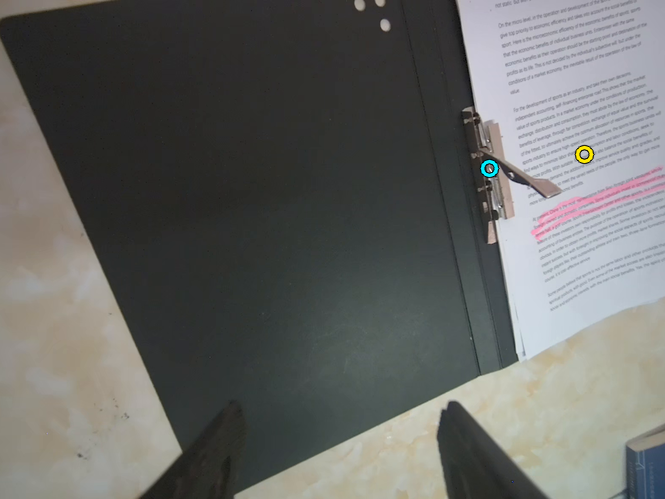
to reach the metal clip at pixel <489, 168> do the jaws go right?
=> yes
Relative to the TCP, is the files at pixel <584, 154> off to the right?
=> yes
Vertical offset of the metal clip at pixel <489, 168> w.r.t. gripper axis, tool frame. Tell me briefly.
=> Target offset 44mm up.
